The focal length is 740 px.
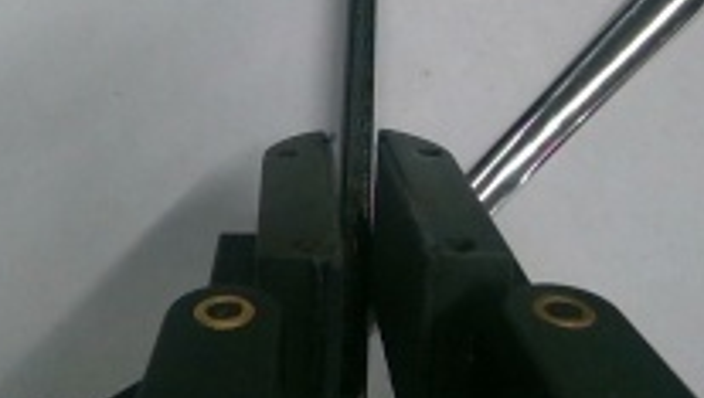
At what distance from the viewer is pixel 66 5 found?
0.12m

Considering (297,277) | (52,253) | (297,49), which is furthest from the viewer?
(297,49)

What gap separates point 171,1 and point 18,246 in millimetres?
49

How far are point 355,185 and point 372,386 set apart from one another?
1.03 inches

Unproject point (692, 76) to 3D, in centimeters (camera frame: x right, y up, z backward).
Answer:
(6.3, 2.3, -14.3)

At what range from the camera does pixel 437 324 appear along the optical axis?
0.08 metres

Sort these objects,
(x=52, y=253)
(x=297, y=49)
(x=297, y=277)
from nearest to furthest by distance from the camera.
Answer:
(x=297, y=277)
(x=52, y=253)
(x=297, y=49)

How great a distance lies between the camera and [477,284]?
0.249 ft

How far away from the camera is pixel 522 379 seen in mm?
66

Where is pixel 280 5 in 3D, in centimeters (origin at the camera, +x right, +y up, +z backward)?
(-1.3, 3.4, -12.8)

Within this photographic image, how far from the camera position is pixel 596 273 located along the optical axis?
12.5cm

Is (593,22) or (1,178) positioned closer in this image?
(1,178)

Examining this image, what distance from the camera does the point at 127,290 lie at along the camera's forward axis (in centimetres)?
10.6

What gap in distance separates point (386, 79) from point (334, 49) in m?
0.01

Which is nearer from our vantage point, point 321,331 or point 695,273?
point 321,331

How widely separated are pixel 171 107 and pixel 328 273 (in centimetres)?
5.4

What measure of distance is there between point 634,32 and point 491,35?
2.9 centimetres

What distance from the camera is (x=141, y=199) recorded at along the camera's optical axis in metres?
0.11

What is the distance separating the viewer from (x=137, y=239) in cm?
10.9

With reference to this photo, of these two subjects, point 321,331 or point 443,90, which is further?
point 443,90

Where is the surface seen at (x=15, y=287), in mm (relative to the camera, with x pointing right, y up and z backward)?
(-48, -13, -103)

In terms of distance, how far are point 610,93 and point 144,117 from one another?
0.08m

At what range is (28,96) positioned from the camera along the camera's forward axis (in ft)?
0.37
